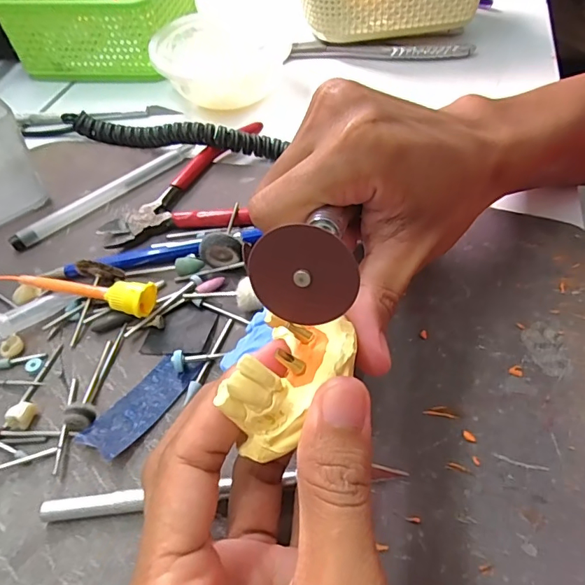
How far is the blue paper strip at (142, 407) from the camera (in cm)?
20.8
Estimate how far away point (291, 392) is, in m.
0.131
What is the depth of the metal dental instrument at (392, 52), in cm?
41.8
